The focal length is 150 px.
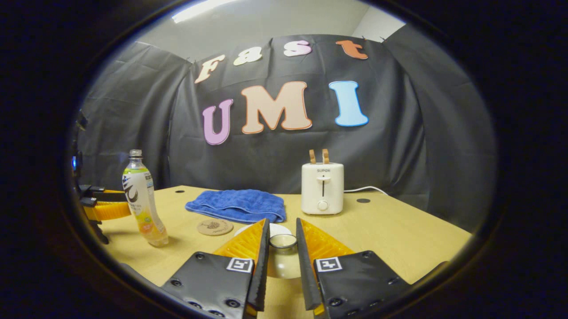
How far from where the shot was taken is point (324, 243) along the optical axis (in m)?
0.091

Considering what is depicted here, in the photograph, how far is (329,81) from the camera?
64.8cm

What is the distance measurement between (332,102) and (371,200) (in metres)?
0.561

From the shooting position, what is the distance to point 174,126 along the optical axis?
82.2 cm

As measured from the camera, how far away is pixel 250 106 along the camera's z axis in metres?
0.738

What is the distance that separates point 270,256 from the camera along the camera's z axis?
0.346ft

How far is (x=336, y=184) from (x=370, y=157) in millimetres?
349

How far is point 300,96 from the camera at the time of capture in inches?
26.83

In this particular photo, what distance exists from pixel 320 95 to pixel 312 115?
14.0cm

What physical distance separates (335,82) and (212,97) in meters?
0.800

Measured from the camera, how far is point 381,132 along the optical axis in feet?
1.827

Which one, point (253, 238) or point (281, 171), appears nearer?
point (253, 238)

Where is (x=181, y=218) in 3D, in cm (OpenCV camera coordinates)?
(-30.6, 18.8, 31.4)

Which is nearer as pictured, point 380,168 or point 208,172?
point 380,168

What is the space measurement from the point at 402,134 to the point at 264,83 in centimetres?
81.6

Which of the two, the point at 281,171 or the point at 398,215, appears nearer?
the point at 398,215

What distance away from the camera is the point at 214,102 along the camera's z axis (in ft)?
2.620

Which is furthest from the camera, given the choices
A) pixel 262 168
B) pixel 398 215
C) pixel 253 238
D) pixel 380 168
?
pixel 262 168

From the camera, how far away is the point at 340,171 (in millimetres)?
379

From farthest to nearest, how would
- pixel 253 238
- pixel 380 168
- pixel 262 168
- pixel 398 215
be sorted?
1. pixel 262 168
2. pixel 380 168
3. pixel 398 215
4. pixel 253 238

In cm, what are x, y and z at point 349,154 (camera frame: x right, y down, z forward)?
(30.7, -4.3, 62.3)

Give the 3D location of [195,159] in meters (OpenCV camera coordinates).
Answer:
(-0.589, -0.024, 0.809)

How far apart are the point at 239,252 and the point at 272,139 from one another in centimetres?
68.0
